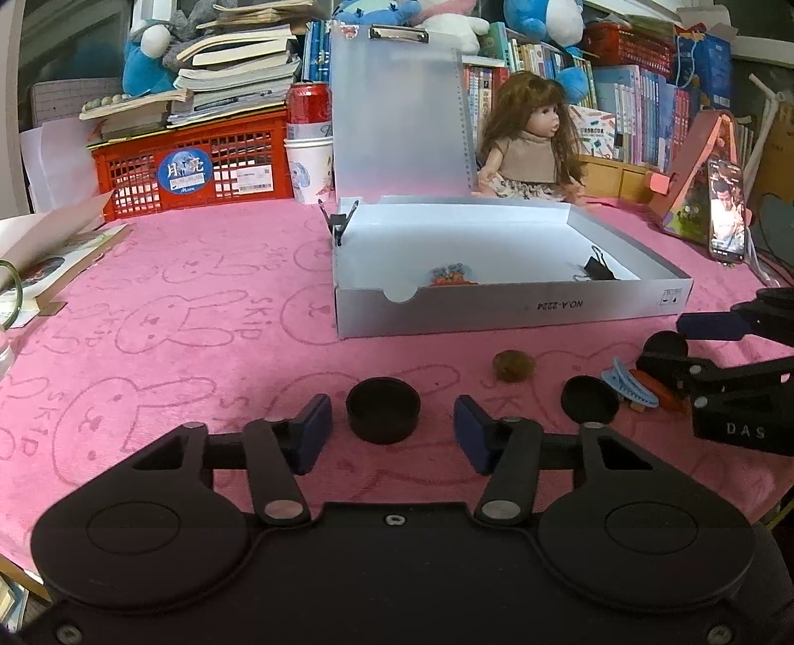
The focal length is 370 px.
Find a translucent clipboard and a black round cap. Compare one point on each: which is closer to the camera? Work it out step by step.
Translucent clipboard: at (397, 114), depth ~ 51.6 cm
Black round cap: at (383, 410), depth ~ 16.6 cm
Compare the depths: 16.6 < 51.6
Answer: black round cap
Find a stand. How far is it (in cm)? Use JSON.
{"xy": [692, 171], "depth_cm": 42.8}
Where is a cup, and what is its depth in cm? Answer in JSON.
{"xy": [309, 144], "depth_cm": 47.4}
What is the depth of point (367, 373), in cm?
20.3
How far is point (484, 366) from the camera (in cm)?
20.8
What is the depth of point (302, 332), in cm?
23.3
